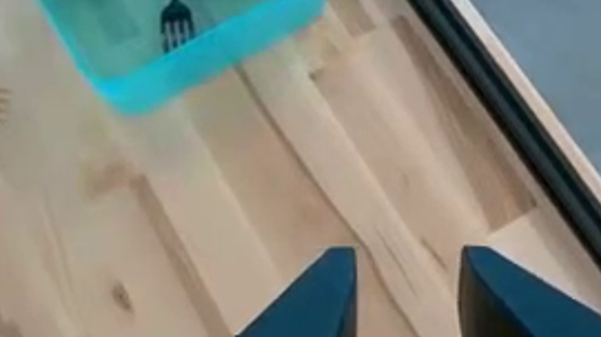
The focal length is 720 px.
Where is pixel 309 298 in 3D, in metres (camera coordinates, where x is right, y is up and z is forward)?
(0.001, -0.015, 0.087)

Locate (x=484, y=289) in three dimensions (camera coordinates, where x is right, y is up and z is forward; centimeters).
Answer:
(2.4, -1.5, 9.2)

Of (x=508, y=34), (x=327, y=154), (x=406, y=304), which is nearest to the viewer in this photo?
(x=406, y=304)

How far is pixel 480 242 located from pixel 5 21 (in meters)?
0.37

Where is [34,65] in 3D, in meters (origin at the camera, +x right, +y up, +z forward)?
(-0.183, 0.072, 0.516)

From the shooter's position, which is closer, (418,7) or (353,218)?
(353,218)

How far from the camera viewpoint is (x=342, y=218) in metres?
0.48

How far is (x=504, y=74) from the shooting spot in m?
0.51

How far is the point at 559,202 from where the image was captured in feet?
1.58

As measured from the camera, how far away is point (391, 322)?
1.499 feet

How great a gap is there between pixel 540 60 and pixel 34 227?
4.145ft

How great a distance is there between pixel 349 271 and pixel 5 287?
1.363 feet

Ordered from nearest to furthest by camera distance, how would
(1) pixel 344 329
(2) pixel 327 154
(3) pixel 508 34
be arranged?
1. (1) pixel 344 329
2. (2) pixel 327 154
3. (3) pixel 508 34

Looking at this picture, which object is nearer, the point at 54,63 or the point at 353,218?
the point at 353,218

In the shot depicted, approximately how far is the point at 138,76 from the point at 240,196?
0.10m

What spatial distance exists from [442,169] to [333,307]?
42.1 centimetres

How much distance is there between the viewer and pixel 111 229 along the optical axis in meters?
0.47

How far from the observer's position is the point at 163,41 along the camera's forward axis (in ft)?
1.71

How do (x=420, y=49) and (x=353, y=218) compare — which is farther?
(x=420, y=49)

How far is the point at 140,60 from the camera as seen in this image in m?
0.52

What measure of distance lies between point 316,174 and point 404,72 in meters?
0.10

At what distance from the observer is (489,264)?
3.82 inches

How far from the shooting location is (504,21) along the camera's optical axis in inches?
60.56
